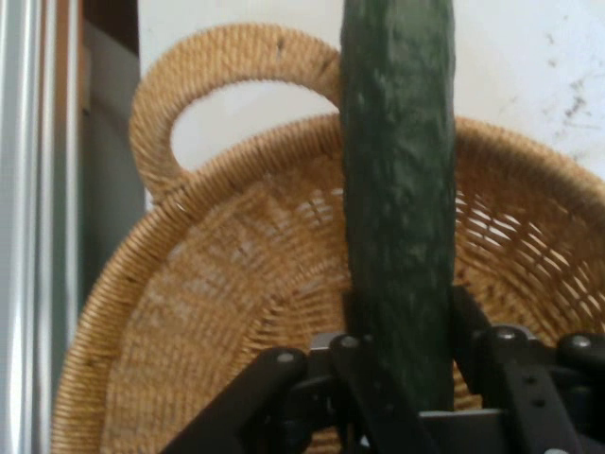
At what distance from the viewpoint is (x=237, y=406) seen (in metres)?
0.115

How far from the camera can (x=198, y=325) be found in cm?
27.8

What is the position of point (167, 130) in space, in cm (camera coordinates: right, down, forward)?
(-5.1, -3.6, 21.7)

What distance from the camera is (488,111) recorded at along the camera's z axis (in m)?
0.304

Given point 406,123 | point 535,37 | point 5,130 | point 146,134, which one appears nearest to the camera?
point 406,123

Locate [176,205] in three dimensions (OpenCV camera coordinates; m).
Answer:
(-0.054, -0.009, 0.245)

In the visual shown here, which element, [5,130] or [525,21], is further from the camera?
[5,130]

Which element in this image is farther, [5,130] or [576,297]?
[5,130]

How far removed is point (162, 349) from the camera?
0.273m

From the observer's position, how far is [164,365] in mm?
274

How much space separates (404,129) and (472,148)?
3.29 inches

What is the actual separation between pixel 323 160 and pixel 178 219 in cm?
6.9

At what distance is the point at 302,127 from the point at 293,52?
37 mm

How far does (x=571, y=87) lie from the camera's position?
287 millimetres

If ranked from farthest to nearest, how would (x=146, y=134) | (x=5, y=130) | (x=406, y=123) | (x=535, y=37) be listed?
(x=5, y=130)
(x=535, y=37)
(x=146, y=134)
(x=406, y=123)

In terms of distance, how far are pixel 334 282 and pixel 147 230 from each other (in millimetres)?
91

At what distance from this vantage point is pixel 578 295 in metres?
0.237

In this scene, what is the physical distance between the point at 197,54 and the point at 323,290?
0.128 meters

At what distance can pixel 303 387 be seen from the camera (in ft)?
0.432

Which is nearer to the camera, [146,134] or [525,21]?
[146,134]

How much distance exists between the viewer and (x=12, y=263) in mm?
381

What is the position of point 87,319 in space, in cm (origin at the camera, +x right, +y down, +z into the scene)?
(-9.3, 4.0, 24.8)

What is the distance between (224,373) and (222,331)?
0.068 feet
